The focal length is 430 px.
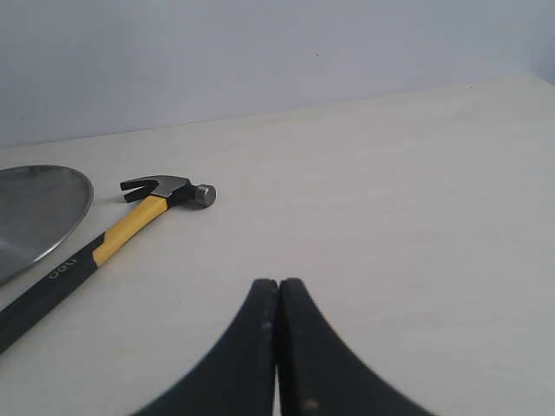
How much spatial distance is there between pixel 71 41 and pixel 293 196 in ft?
1.281

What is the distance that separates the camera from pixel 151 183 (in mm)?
497

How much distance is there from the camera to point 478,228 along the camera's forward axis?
400mm

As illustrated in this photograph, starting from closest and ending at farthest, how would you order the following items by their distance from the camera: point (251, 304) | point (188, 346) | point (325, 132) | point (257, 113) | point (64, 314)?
point (251, 304), point (188, 346), point (64, 314), point (325, 132), point (257, 113)

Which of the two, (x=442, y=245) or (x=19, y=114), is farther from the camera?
(x=19, y=114)

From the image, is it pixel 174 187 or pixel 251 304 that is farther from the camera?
pixel 174 187

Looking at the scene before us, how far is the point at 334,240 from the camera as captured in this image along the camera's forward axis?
40.8 centimetres

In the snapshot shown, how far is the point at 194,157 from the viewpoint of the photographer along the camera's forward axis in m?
0.574

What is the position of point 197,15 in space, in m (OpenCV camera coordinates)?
(-0.109, -0.242, 0.593)

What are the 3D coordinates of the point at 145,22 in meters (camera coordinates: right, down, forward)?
(-0.180, -0.232, 0.593)

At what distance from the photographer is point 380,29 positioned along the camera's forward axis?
0.619m

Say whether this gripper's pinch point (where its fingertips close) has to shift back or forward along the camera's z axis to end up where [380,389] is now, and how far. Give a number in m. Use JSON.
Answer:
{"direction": "back", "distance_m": 0.052}

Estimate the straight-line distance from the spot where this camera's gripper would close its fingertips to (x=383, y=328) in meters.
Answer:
0.227

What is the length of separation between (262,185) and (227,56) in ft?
0.773

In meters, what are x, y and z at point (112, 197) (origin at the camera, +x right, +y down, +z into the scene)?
(-0.196, 0.008, 0.513)

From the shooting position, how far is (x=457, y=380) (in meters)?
0.284

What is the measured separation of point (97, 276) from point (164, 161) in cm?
21.0

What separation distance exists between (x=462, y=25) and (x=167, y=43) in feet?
1.390

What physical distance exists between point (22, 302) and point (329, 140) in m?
0.389

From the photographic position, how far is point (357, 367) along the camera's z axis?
7.5 centimetres

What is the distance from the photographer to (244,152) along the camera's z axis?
1.883 ft

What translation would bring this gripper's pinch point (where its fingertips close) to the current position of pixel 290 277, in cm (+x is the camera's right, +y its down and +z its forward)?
(1.1, 4.3, 25.4)

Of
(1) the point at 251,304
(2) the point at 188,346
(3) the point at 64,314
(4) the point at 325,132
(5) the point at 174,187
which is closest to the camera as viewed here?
(1) the point at 251,304

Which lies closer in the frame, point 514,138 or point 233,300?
point 233,300

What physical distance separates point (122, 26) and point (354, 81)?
0.344 meters

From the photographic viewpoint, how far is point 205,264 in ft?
1.312

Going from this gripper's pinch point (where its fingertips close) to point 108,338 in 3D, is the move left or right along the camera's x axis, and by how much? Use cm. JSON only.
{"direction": "left", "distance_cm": 13.4}
